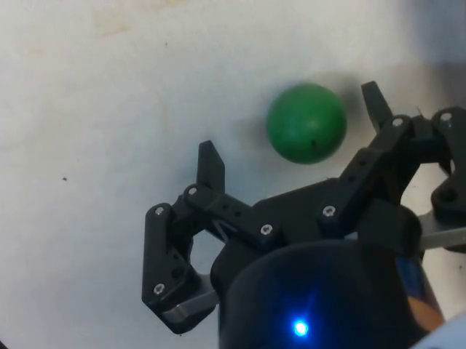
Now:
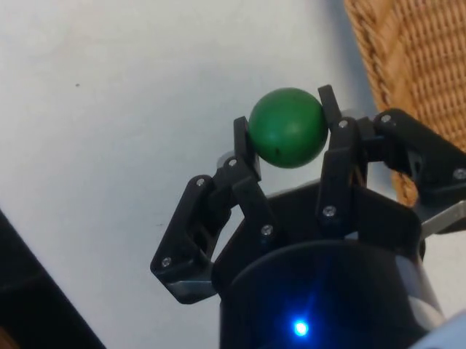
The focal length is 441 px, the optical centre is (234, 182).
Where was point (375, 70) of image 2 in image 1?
out of view
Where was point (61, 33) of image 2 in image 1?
[36, 116]
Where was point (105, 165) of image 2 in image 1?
[103, 271]
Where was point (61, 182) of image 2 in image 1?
[47, 289]
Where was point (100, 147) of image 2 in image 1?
[96, 251]
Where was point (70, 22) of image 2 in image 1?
[48, 102]
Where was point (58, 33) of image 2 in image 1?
[32, 116]
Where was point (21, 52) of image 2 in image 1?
out of view
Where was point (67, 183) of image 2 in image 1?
[54, 291]
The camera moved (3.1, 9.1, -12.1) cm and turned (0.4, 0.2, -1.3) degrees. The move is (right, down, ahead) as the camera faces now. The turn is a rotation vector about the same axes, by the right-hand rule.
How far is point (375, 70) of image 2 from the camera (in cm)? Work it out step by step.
In image 1: out of view, so can't triangulate
Depth ≈ 33.2 cm
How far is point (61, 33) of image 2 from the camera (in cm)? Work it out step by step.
In image 1: (36, 116)
Lens distortion: small
With the camera's turn undone = (36, 116) rotated by (-0.4, -0.2, 1.3) degrees = (36, 115)
Parallax in y = 115 − 33 = 82 px
Pixels from centre = 115 − 182 = -67 px
Depth = (focal length × move down − pixels from centre × move ahead) / parallax = (441 × 9.1 − (-67) × (-12.1)) / 82 = (4013.1 − 810.7) / 82 = 3202.4 / 82 = 39.1 cm
